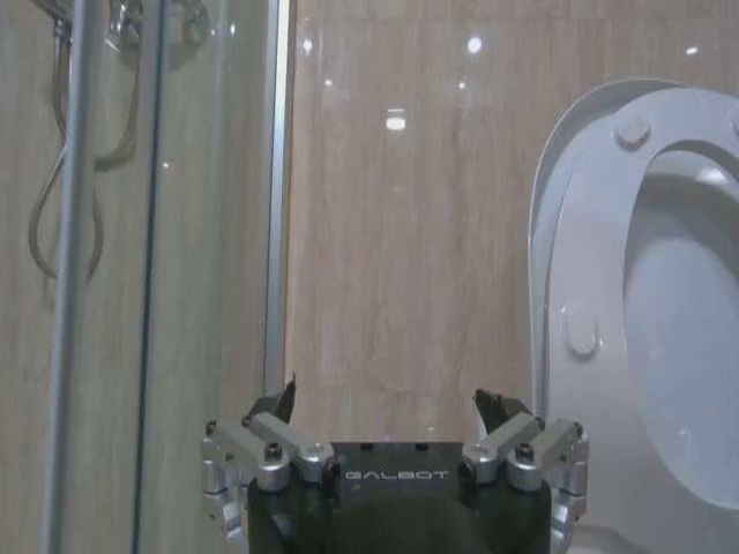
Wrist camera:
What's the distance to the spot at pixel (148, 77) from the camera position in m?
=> 0.387
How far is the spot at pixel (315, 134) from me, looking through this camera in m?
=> 0.785
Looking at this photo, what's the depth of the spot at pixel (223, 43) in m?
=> 0.561
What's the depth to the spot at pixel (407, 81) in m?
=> 0.788
